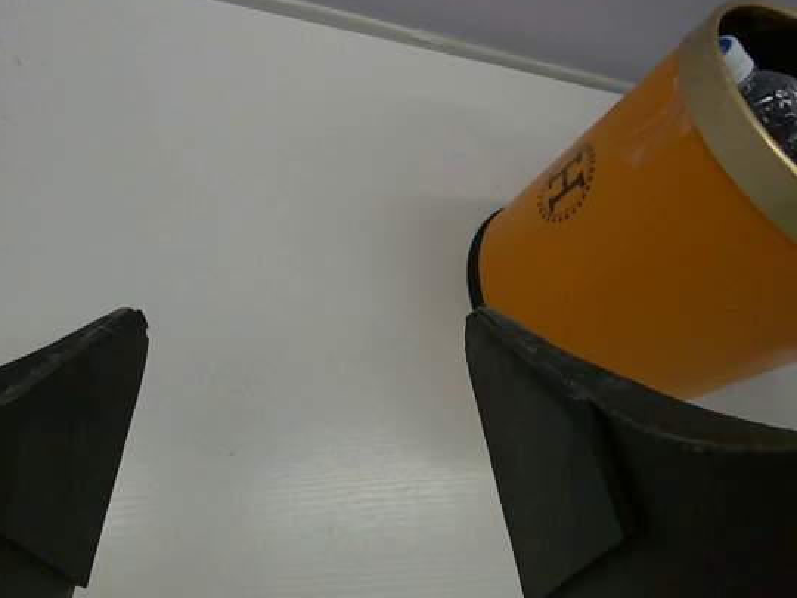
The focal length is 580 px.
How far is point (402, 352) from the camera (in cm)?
46.2
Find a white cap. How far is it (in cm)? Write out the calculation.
Location: (740, 62)
Endpoints: (727, 35), (746, 78)
Apparent size = √((746 − 727)² + (78 − 35)²) = 47 px
Real size ≈ 2.9 cm
Depth = focal length × real size ÷ apparent size = 580 × 2.9 ÷ 47 = 35.8 cm
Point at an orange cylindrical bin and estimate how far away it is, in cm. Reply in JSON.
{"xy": [644, 254], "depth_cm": 36.4}
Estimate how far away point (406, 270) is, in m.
0.504
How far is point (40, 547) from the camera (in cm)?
9.5
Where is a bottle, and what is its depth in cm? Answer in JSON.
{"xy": [769, 92], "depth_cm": 34.4}
